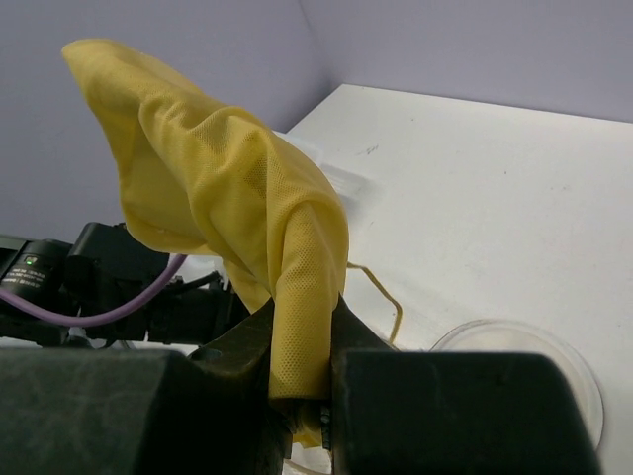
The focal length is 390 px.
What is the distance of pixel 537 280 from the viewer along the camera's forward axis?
0.44 m

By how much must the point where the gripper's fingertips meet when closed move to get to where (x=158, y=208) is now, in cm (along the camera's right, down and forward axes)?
(-6.2, -3.0, 0.9)

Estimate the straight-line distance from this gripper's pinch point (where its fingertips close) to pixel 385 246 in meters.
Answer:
0.42

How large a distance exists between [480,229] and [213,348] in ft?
1.63

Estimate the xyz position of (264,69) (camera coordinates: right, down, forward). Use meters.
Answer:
(-0.131, -0.364, 0.850)

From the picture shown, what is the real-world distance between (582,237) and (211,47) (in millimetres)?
715

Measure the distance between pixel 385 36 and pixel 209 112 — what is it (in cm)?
73.2

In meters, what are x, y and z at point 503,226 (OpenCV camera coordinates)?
(0.235, -0.012, 0.506)

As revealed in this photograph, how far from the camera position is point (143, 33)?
2.223 ft

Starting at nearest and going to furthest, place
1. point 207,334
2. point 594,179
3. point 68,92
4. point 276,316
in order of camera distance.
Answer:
1. point 276,316
2. point 207,334
3. point 594,179
4. point 68,92

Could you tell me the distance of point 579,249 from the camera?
44.6cm

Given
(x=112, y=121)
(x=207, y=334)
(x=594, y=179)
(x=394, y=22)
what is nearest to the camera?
(x=112, y=121)

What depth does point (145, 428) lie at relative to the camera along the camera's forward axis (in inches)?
1.17

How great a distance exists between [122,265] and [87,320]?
0.06 m

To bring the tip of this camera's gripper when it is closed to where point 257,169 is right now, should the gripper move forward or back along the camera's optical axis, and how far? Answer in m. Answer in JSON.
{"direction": "back", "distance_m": 0.049}

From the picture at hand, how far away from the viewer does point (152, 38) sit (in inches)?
27.09

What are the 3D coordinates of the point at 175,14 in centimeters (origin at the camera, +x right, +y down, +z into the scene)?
(-27.1, -40.2, 69.9)

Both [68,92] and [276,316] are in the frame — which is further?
[68,92]

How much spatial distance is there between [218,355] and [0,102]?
73.0 cm

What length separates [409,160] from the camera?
2.167 feet

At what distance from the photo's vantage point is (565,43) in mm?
523

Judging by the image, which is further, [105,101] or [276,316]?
[105,101]

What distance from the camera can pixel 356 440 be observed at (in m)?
0.03

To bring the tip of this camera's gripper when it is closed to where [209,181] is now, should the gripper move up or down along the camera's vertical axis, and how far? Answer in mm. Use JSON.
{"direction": "up", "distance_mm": 33}

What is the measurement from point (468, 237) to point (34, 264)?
47.5cm

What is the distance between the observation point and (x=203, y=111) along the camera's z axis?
0.11 metres

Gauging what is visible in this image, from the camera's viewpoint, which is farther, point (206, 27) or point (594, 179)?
point (206, 27)
